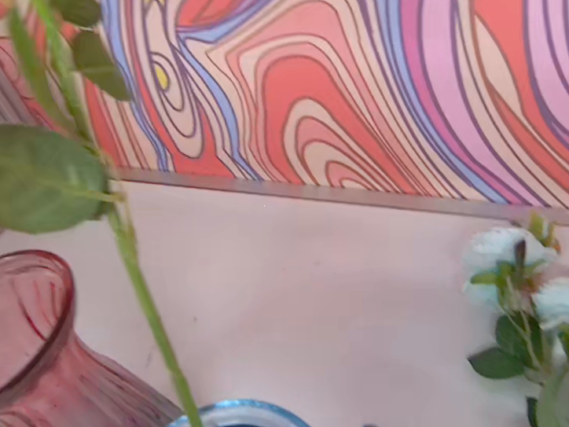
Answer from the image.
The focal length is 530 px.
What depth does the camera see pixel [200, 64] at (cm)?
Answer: about 59.3 cm
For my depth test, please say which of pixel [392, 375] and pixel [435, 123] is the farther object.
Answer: pixel [435, 123]
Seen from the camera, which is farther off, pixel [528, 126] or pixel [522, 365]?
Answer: pixel [528, 126]
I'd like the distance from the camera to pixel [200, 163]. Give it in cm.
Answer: about 70.7 cm
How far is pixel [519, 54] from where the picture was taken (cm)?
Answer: about 44.7 cm
